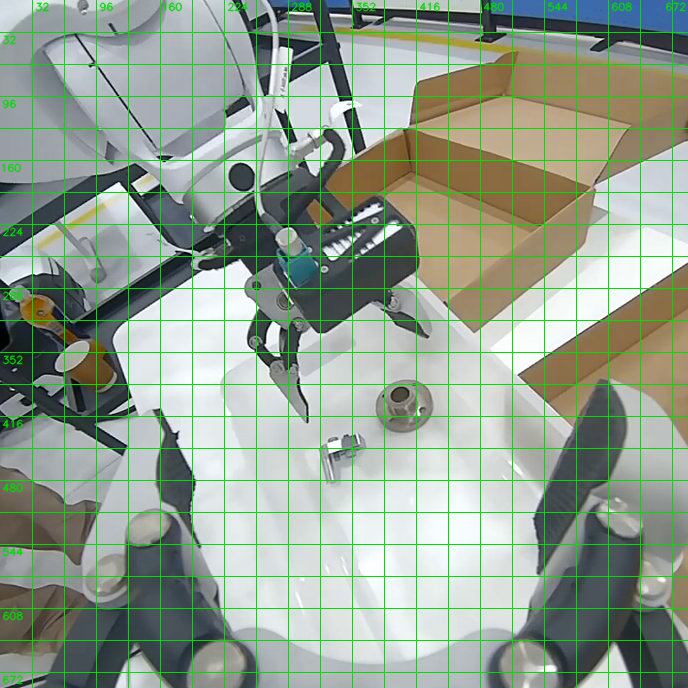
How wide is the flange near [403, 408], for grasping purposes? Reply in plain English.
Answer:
Best guess: 5.5 cm.
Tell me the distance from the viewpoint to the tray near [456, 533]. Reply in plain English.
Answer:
About 32.5 cm from the camera.
